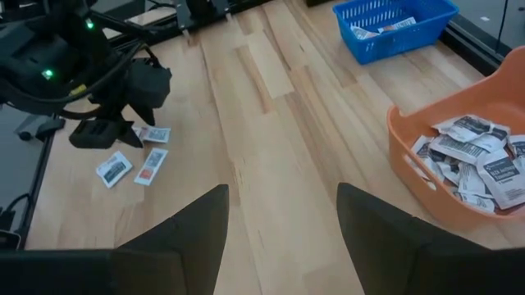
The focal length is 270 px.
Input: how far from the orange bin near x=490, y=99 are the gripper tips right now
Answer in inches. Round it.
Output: 15
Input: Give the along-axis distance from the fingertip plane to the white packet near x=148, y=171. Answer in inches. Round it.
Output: 11
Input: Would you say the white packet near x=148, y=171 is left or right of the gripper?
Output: left
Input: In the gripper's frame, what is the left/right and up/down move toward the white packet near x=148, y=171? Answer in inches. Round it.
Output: left 7, down 5
